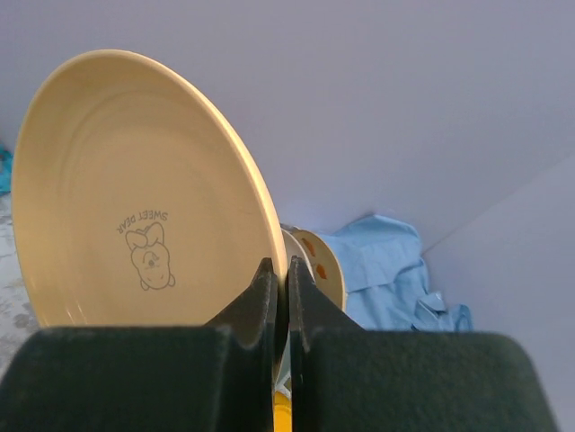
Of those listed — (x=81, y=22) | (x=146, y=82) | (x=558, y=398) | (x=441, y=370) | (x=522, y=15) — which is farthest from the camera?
(x=558, y=398)

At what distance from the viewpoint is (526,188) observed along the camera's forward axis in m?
0.66

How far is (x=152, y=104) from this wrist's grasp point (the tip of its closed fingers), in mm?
97

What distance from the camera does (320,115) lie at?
1.621ft

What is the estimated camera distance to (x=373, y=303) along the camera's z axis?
66.2 cm

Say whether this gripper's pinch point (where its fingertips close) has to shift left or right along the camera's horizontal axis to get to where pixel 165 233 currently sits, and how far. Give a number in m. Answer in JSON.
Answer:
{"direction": "left", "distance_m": 0.062}

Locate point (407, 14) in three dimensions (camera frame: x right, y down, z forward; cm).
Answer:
(13.5, -23.1, 39.4)

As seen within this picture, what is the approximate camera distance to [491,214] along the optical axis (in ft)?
2.33

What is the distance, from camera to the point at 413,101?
494 mm

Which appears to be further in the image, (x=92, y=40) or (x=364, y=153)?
(x=364, y=153)

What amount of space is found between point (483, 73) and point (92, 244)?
0.51m

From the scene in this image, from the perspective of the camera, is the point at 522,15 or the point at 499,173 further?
the point at 499,173

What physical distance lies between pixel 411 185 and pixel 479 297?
266mm

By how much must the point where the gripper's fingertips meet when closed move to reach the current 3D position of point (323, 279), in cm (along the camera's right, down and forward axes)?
(4.2, 4.7, 24.7)

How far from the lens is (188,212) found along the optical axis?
17.5 centimetres

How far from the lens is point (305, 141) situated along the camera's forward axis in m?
0.53

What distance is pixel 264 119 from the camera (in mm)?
487

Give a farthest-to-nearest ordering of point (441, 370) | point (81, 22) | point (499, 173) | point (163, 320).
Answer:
point (499, 173)
point (81, 22)
point (163, 320)
point (441, 370)

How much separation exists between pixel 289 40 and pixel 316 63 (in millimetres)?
45

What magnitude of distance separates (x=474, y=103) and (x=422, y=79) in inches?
4.05

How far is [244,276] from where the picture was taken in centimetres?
16.2

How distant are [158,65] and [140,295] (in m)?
0.13

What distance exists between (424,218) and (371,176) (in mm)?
201

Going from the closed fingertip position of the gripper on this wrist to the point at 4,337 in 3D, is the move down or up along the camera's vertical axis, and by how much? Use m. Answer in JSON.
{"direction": "down", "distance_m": 0.104}

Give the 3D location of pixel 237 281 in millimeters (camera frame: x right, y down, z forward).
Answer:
(-24, 29, 166)

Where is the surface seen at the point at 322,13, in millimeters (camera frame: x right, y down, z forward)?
(38, -224, 382)

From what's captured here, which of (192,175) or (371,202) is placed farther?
(371,202)
